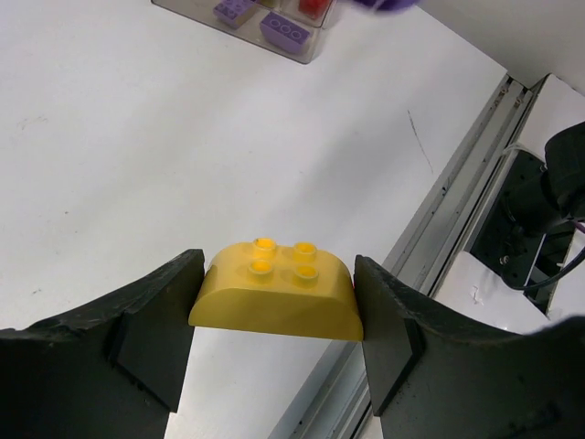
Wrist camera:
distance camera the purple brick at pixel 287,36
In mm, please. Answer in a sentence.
Seen from the camera, the purple brick at pixel 287,36 lies at a depth of 472 millimeters.
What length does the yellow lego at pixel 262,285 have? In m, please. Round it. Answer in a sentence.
Lengthwise, the yellow lego at pixel 262,285 comes in at around 0.05 meters.
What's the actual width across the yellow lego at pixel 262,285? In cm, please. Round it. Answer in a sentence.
The span of the yellow lego at pixel 262,285 from edge to edge is 3 centimeters.
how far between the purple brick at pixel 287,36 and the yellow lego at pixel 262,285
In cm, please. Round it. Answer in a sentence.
The purple brick at pixel 287,36 and the yellow lego at pixel 262,285 sit about 44 centimeters from each other.
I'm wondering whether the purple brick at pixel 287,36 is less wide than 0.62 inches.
No
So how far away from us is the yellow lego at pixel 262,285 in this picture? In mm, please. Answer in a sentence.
The z-distance from the camera to the yellow lego at pixel 262,285 is 121 millimeters.
